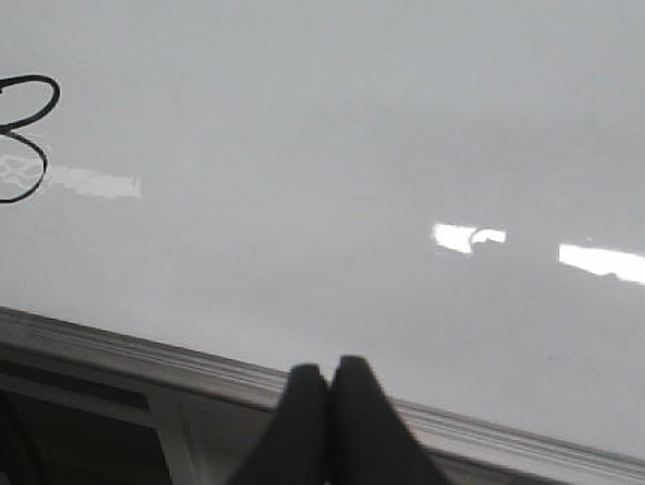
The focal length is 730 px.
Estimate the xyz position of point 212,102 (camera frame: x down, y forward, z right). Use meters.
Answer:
(-0.068, 0.357, -0.054)

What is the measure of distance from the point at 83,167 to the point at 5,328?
0.094 meters

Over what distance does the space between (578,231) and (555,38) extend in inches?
3.33

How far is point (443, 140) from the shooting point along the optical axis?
33.1cm

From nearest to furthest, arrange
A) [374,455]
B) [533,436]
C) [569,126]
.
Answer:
[374,455], [569,126], [533,436]

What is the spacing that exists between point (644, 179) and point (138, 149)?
0.237 metres

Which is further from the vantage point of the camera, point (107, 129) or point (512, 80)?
point (107, 129)

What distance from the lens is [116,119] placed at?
370 millimetres

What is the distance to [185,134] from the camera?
0.362m

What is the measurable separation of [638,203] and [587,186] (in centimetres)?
2.2

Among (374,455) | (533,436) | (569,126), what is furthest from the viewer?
(533,436)

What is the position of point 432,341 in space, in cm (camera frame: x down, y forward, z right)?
(4.6, 34.0, 5.1)

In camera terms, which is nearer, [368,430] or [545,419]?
[368,430]

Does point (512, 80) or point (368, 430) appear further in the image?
point (512, 80)

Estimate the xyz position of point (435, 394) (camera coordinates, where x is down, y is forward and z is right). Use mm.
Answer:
(70, 343, 53)

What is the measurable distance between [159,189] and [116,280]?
5.2 centimetres

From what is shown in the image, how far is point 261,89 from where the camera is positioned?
1.149 feet

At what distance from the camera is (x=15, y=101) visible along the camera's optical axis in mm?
383

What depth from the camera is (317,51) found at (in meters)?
0.342

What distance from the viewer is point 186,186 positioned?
1.193ft

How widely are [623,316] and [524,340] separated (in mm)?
43

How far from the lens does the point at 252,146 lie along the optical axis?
35.4cm

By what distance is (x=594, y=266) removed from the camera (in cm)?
31.9
